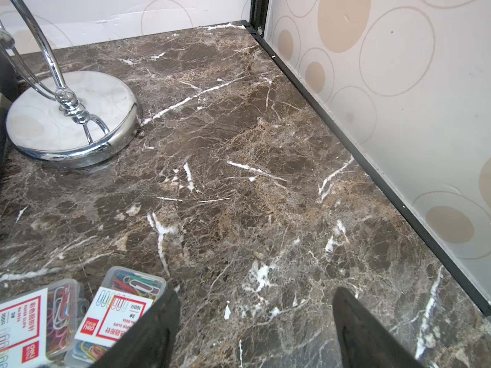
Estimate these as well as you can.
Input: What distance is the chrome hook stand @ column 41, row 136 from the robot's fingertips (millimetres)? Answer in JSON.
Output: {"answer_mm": 306}
